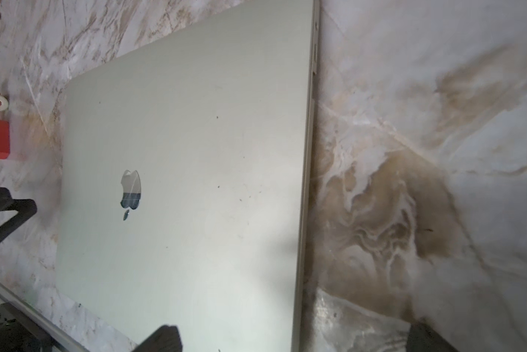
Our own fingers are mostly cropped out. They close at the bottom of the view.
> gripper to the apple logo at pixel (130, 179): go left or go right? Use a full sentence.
In the photo, the apple logo at pixel (130, 179) is found to the left of the gripper.
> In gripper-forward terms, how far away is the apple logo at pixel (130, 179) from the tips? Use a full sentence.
Looking down the gripper's axis, the fingertips are behind the apple logo at pixel (130, 179) by 123 mm.
